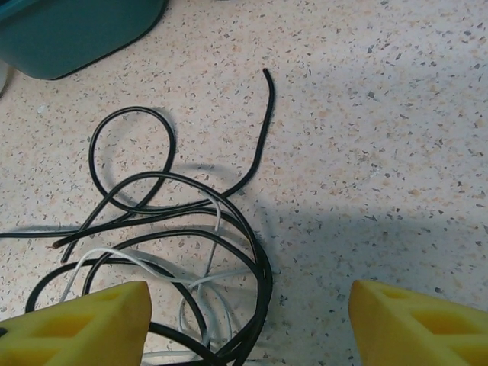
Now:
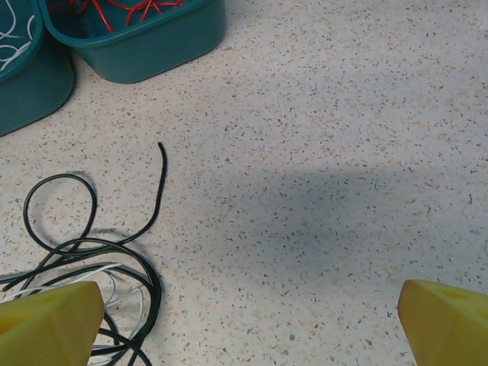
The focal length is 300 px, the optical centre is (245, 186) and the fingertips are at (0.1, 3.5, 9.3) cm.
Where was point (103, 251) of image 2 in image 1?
[177, 213]
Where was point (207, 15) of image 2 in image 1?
out of view
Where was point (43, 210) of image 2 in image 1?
[114, 153]
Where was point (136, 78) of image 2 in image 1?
out of view
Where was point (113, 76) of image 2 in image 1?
out of view
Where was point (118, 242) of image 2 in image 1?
[197, 201]
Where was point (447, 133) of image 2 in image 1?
out of view
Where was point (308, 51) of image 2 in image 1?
out of view
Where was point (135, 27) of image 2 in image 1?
out of view
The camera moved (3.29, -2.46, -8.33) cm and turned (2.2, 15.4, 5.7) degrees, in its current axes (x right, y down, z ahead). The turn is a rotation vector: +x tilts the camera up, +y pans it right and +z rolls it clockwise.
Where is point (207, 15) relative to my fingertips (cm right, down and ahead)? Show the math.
Same point in image 1: out of view, so can't triangulate
Depth by eye ≈ 25.7 cm
Right of the camera ≈ -3.3 cm
Down from the camera ≈ -14.8 cm
From the fingertips = (right, down, depth) - fingertips = (-3.3, -14.8, 25.7) - (0.1, 3.5, 9.3) = (-3.4, -18.3, 16.4) cm
If I closed now, would that point be between the fingertips? no
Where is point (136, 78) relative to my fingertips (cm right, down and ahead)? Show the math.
Same point in image 1: out of view, so can't triangulate
Depth by eye ≈ 28.8 cm
Right of the camera ≈ -10.6 cm
Down from the camera ≈ -10.5 cm
From the fingertips = (right, down, depth) - fingertips = (-10.6, -10.5, 28.8) - (0.1, 3.5, 9.3) = (-10.7, -14.0, 19.5) cm
If I closed now, would that point be between the fingertips? no
